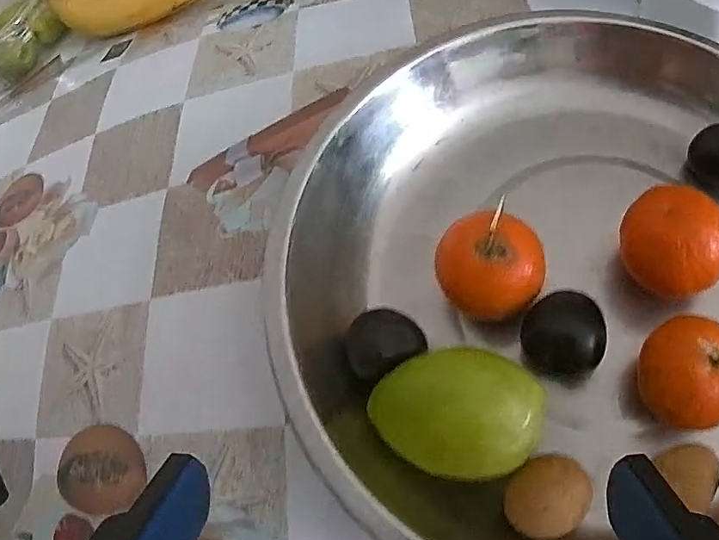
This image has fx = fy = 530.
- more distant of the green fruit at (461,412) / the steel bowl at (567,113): the steel bowl
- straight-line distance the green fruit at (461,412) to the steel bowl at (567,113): 15 centimeters
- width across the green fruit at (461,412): 5 centimeters
